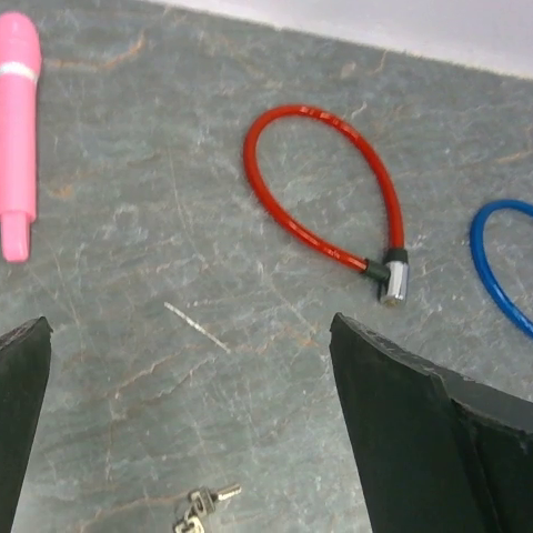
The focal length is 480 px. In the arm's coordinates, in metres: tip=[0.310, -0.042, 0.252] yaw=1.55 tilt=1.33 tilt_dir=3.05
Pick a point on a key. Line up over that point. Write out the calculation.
Key: pixel (204, 499)
Spot straight below the gripper: (105, 425)
Offset right in the picture ≈ 0.078 m
Offset up in the picture ≈ -0.050 m
Picture right, in the arm's axes = (cos(yaw), sin(yaw)) = (cos(1.55), sin(1.55)) = (0.021, 1.000)
Picture up, in the arm's axes = (-sin(yaw), cos(yaw)) = (-1.000, 0.021)
Move = offset right × picture right + offset up × picture up = 0.078 × (0.021, 1.000) + (-0.050) × (-1.000, 0.021) = (0.052, 0.077) m
Goal = tip + move = (0.310, -0.042) + (0.052, 0.077) = (0.362, 0.035) m
Length of the move = √(0.052² + 0.077²) = 0.093 m
Lined up before moving (within 0.02 m)? 0.093 ≥ 0.02, so no
